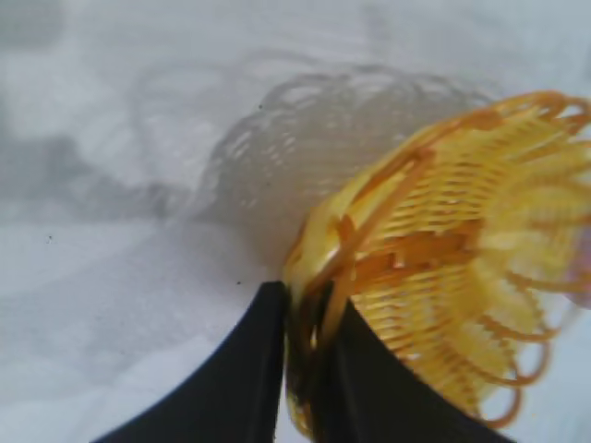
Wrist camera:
How far is the spot at pixel (199, 227) from me, looking through this camera (millimeters)?
=> 167
Who's closer to the camera, the spot at pixel (157, 353) or the spot at pixel (355, 389)?
=> spot at pixel (355, 389)
Between the spot at pixel (80, 412) and the spot at pixel (63, 171), how far is it (millimeters)?
=> 82
distance from camera to the spot at pixel (307, 197) (millimeters)?
=> 187
